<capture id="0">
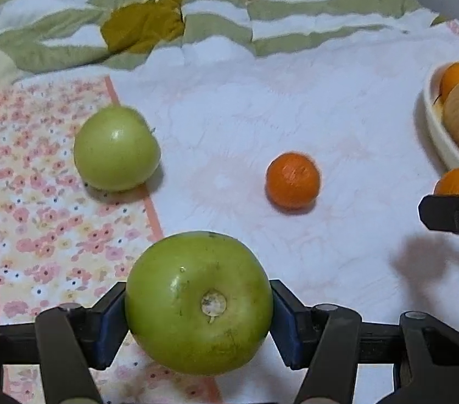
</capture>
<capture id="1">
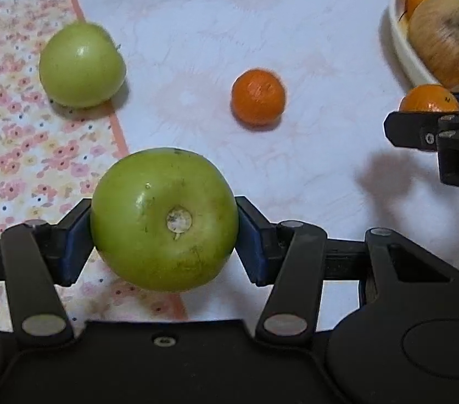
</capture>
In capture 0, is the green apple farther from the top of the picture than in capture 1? yes
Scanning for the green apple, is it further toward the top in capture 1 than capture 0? yes
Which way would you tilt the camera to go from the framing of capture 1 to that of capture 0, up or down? up
